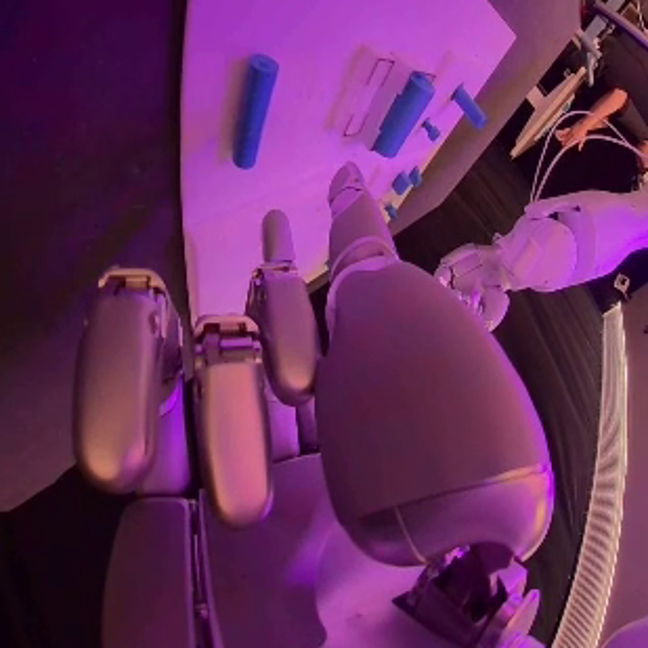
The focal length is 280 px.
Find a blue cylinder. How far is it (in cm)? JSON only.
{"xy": [261, 76], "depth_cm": 10.8}
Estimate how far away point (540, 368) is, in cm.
137.9
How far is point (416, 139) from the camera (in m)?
0.300
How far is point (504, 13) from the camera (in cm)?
21.6
